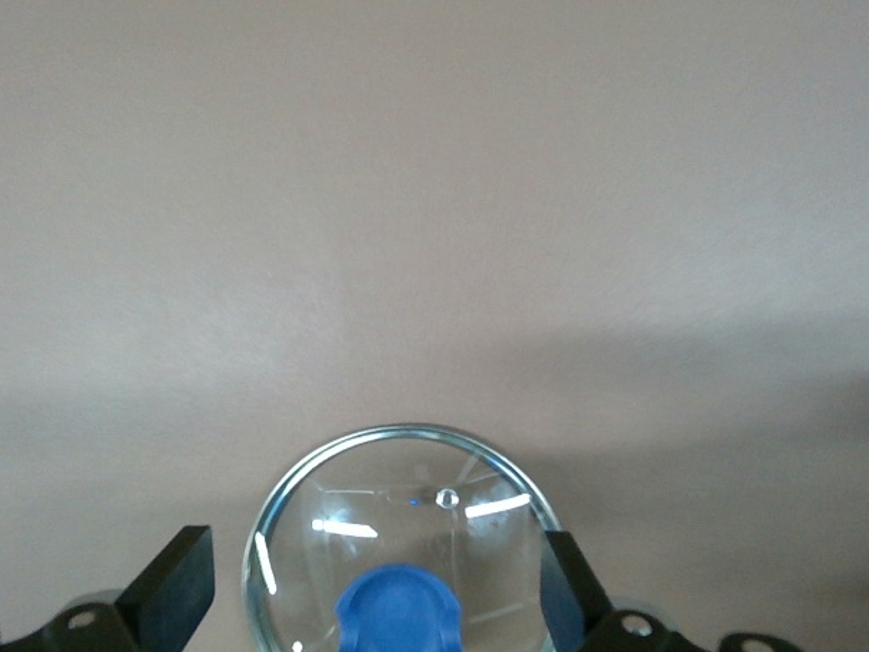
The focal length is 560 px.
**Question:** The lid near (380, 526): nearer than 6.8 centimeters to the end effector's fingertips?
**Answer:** No

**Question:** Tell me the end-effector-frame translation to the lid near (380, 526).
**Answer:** 0.7 centimeters left, 4.2 centimeters down, 13.0 centimeters forward

